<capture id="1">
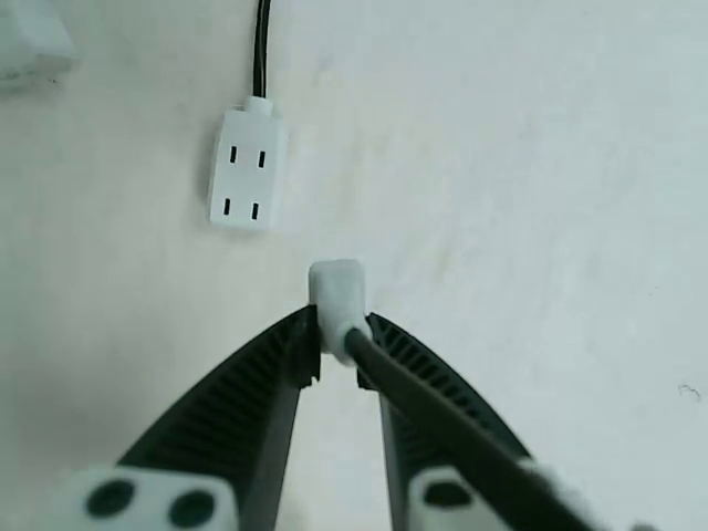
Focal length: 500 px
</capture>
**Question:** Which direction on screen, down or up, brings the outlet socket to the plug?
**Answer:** down

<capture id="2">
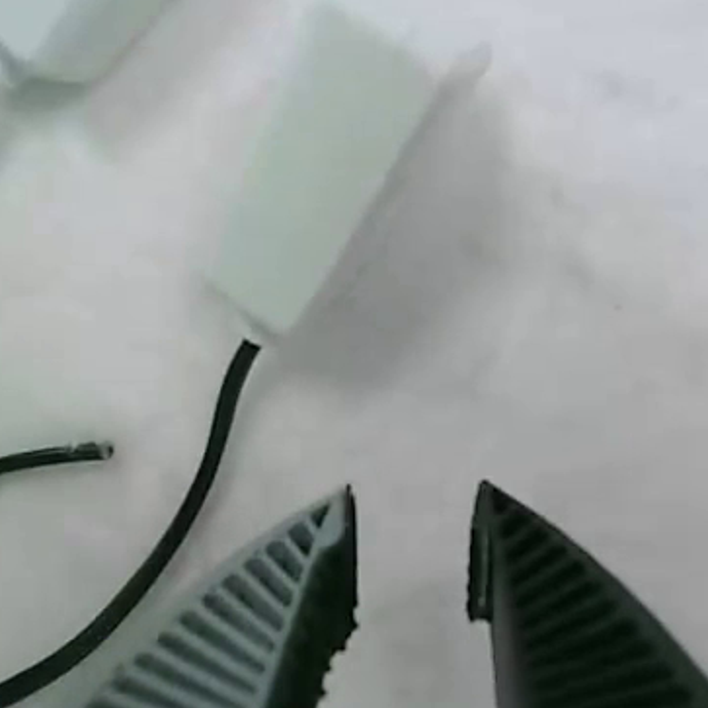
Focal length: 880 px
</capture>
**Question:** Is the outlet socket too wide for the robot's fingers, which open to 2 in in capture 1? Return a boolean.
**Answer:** false

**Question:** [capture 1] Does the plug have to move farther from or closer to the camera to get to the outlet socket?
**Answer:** farther

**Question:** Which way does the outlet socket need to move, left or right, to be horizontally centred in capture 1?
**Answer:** right

